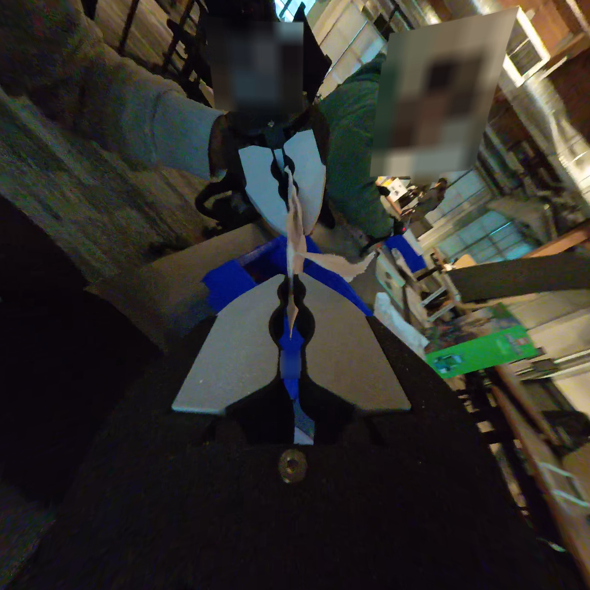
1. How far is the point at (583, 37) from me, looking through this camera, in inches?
103.9
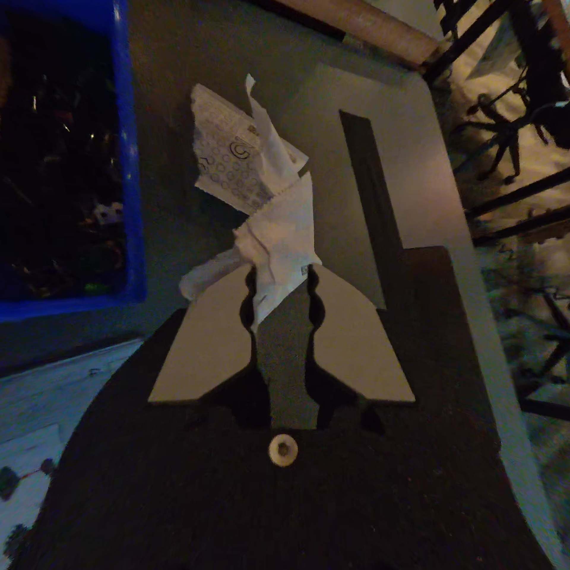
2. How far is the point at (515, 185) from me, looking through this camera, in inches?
79.1
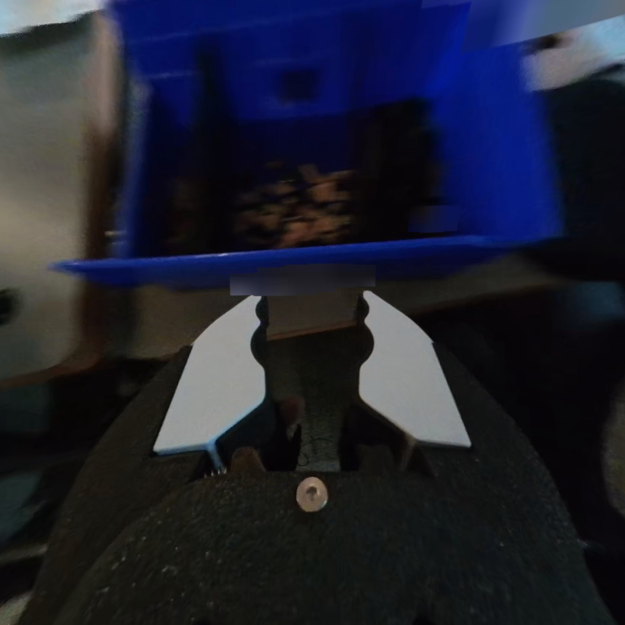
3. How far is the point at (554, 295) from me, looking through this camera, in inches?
10.7
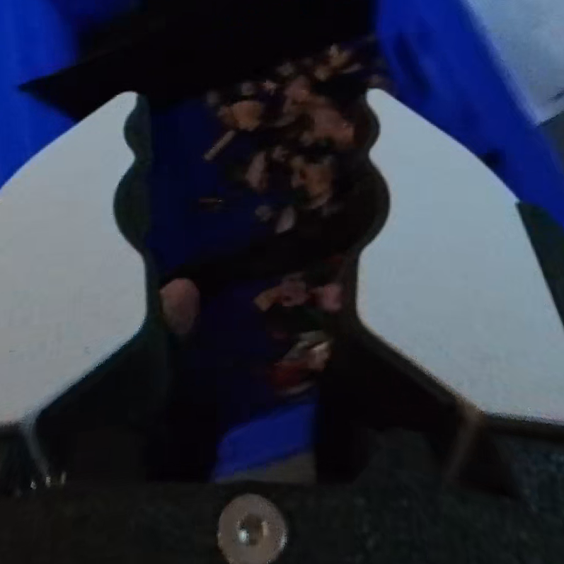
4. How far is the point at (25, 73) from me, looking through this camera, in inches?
10.9
